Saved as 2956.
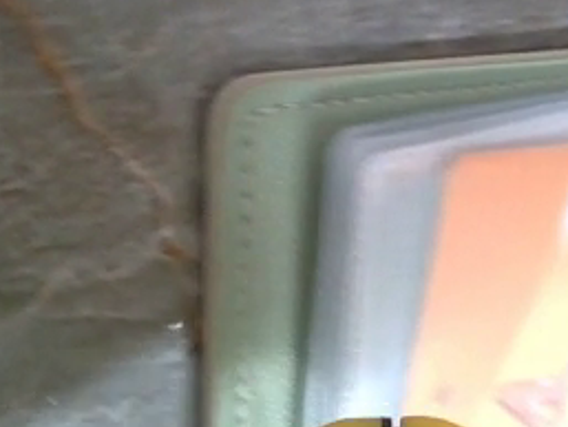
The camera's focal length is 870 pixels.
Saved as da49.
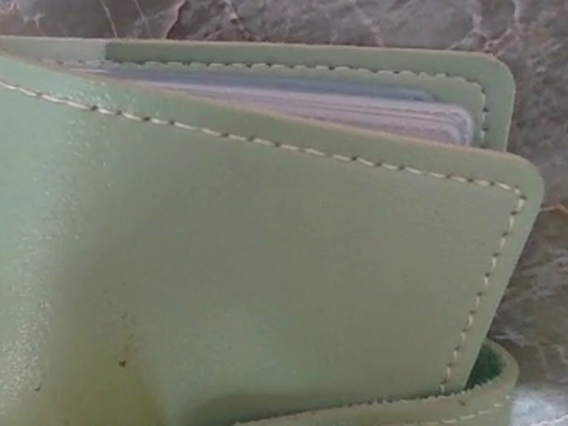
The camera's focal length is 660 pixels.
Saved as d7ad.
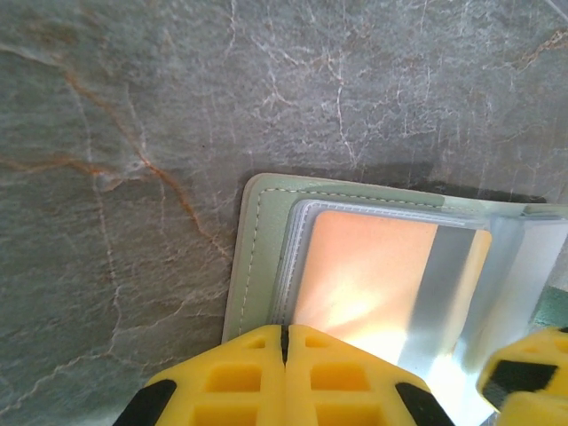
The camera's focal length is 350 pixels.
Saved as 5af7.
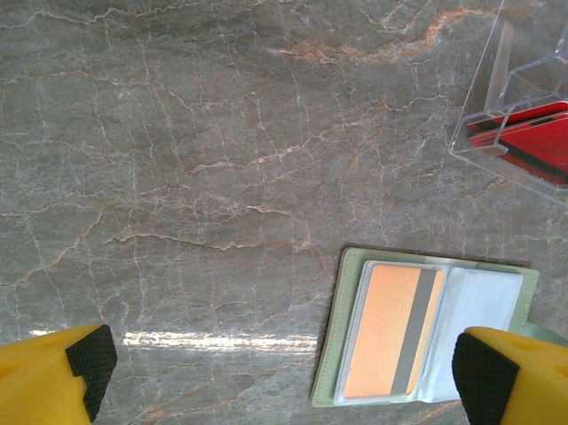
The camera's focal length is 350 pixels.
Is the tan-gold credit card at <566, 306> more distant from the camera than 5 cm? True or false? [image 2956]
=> true
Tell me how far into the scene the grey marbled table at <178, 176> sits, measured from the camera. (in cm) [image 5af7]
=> 17.0 cm or so.
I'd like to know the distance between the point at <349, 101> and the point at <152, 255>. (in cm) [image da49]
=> The distance is about 3.3 cm.
